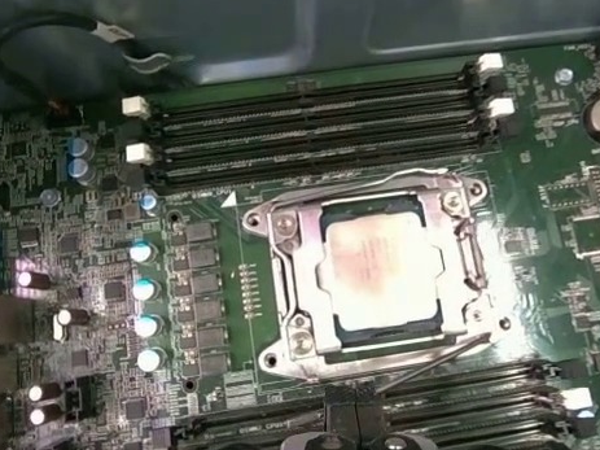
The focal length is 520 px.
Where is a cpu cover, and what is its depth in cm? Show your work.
Pixel: (296, 285)
Opposite edges: (274, 293), (483, 255)
Span in the image = √((483 − 274)² + (293 − 255)²) = 212 px
Physical span ≈ 8.5 cm
Distance = focal length × physical span ÷ span in the image = 520 × 8.5 ÷ 212 = 20.8 cm
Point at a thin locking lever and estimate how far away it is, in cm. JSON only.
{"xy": [434, 361], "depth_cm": 20.0}
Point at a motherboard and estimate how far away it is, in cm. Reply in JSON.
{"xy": [583, 241], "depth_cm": 21.5}
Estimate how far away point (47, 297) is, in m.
0.201
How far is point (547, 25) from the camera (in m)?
0.223
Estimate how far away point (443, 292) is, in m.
0.201
